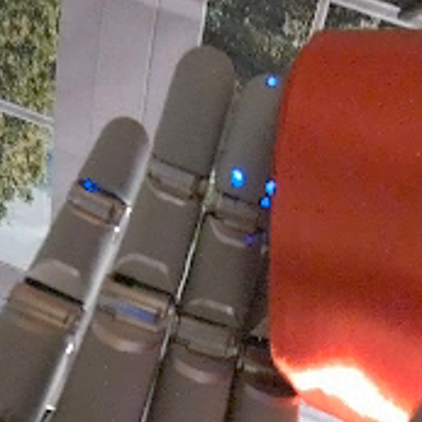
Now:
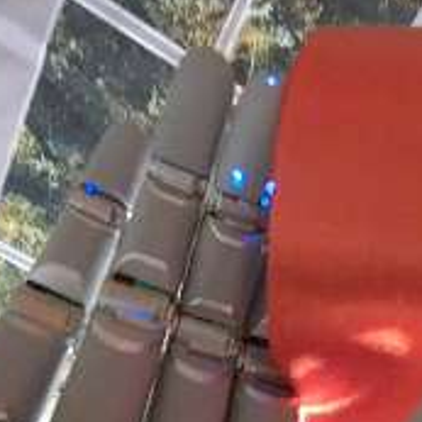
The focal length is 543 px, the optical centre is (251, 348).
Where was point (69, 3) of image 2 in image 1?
out of view
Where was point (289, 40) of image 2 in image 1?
out of view
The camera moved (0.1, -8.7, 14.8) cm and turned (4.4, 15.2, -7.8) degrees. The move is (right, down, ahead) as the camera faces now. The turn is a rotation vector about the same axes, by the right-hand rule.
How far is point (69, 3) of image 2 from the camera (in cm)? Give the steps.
In image 1: out of view, so can't triangulate
Estimated depth ≈ 39.6 cm
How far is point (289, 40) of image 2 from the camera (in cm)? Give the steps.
In image 1: out of view, so can't triangulate
Estimated depth ≈ 40.6 cm
